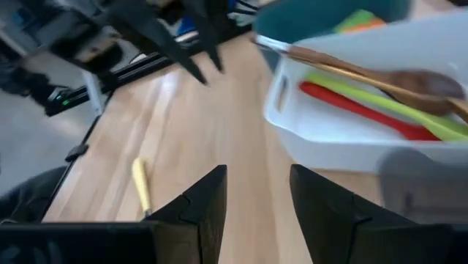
Prompt: Is the red spoon found on the right side of the jaws from the camera's view? Return JSON.
Response: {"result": true}

Prompt: fingertips to the red spoon, forward component along the gripper's axis only? Give it in meters. Return JSON.
Response: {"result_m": 0.118}

